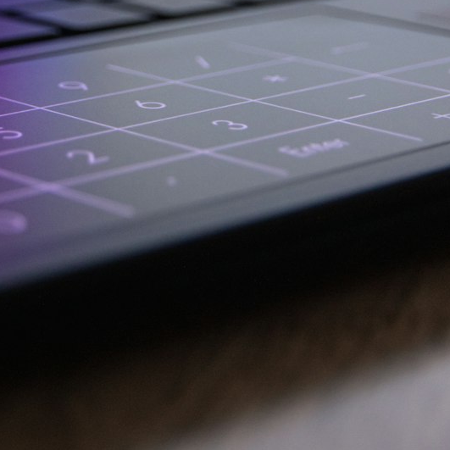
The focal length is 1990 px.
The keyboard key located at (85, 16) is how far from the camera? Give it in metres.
The depth is 0.322 m.

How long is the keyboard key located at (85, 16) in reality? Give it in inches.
Approximately 0.8 in.

